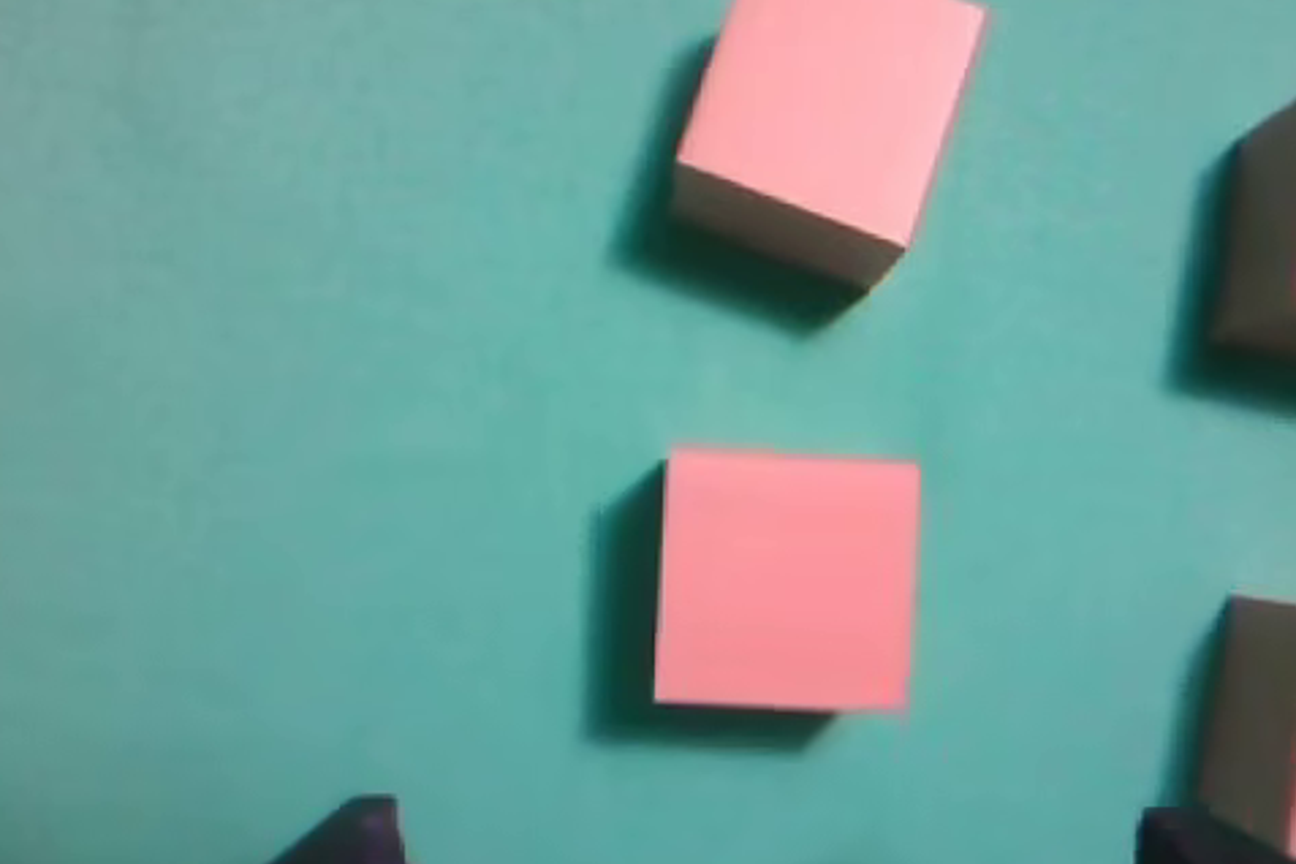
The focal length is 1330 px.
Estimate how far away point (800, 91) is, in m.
0.164
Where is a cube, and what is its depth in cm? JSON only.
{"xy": [838, 69], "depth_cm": 16.4}
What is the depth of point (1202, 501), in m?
0.194
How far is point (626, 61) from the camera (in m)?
0.193
